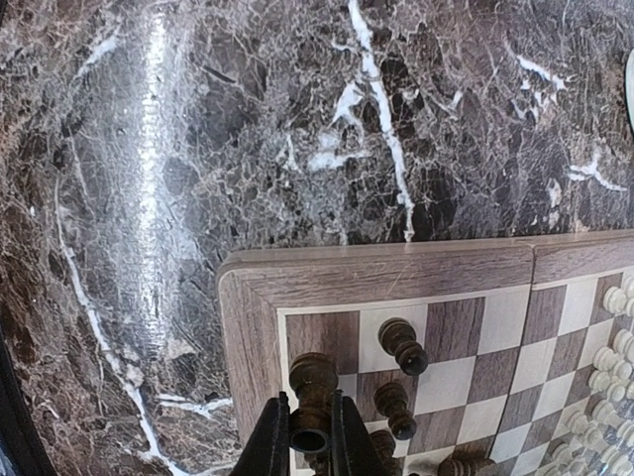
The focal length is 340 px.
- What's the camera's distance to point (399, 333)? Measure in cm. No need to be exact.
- 13 cm
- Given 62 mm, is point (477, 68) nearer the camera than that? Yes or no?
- no
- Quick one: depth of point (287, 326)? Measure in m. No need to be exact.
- 0.13 m
